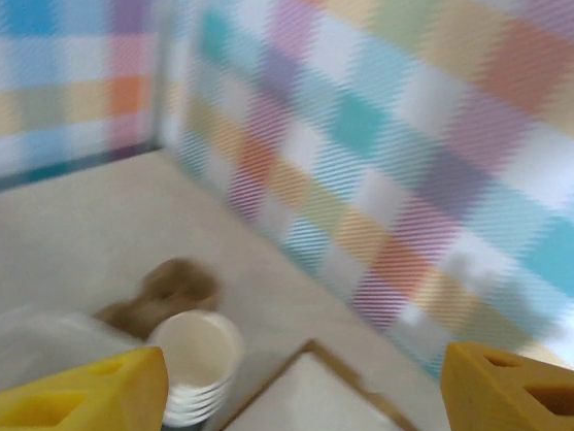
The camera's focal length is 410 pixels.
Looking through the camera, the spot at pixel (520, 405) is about 2.5 inches away.
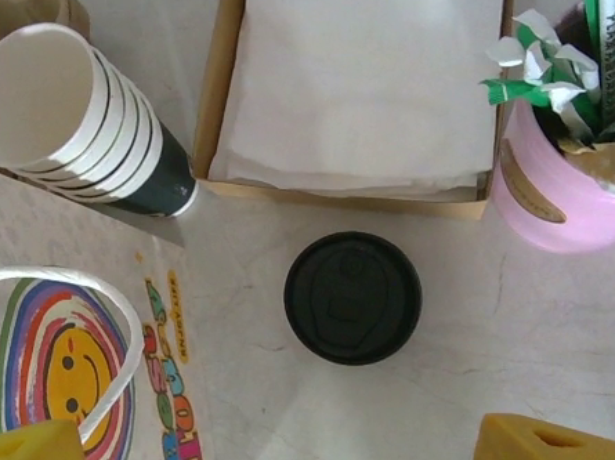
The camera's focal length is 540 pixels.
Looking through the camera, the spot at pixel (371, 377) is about 15.7 inches away.
